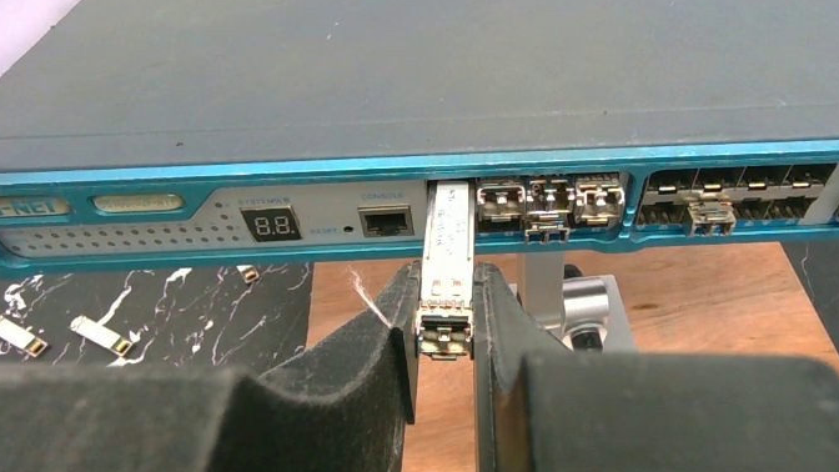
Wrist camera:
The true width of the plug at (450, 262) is 1.3 centimetres.
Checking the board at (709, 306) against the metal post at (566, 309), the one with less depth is the metal post.
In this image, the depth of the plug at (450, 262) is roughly 13.5 centimetres.
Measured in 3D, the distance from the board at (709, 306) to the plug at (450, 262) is 40.4 centimetres.
